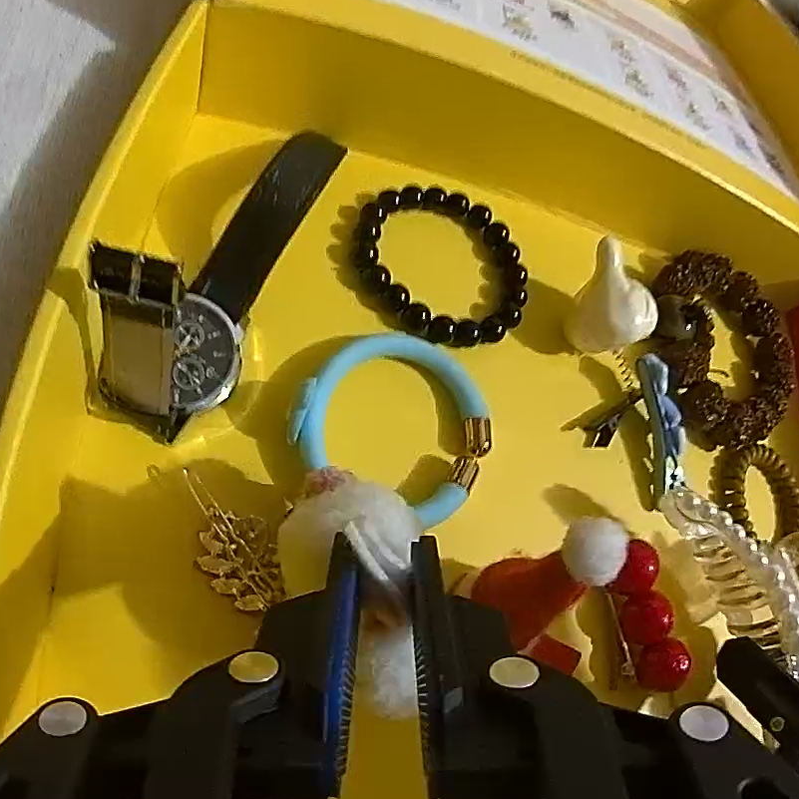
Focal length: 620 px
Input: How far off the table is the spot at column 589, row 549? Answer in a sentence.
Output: Relative to the table, the height of the spot at column 589, row 549 is 57 mm.
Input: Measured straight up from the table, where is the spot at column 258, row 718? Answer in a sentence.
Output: Relative to the table, the height of the spot at column 258, row 718 is 83 mm.
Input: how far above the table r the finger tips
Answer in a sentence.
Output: The tool tip's height over the table is 36 mm.
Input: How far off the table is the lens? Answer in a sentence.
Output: The camera is 167 mm above the table.
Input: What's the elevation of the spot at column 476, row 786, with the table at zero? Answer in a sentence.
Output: The spot at column 476, row 786 is 97 mm above the table.
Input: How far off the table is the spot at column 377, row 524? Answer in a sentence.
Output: Relative to the table, the height of the spot at column 377, row 524 is 47 mm.
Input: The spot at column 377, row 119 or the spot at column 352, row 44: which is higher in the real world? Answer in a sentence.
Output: The one that's higher is the spot at column 352, row 44.
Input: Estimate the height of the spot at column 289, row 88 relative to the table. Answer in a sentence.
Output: Measured up from the table, the spot at column 289, row 88 is at 0 mm.
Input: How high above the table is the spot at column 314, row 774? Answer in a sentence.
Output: The spot at column 314, row 774 is 92 mm above the table.
